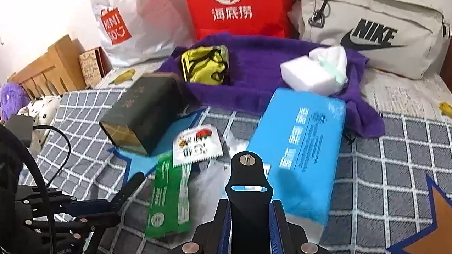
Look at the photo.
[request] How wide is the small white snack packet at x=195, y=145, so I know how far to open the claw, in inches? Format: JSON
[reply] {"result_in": 2.7}
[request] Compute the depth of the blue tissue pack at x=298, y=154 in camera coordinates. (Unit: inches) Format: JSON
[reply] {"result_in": 7.5}
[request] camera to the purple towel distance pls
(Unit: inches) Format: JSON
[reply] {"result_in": 15.8}
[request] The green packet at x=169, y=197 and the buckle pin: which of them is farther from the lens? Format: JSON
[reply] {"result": "green packet"}
